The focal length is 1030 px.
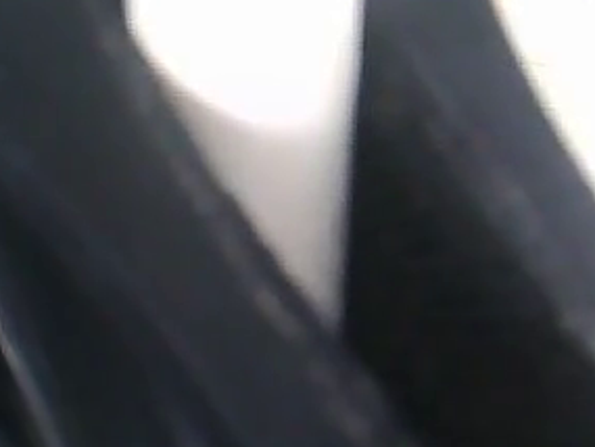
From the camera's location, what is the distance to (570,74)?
42.0cm

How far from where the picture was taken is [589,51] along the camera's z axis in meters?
0.422

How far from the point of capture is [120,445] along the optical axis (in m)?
0.066

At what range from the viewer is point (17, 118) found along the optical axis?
2.38 inches

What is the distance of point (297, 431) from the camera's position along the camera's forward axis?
0.059m

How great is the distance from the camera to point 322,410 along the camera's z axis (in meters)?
0.060
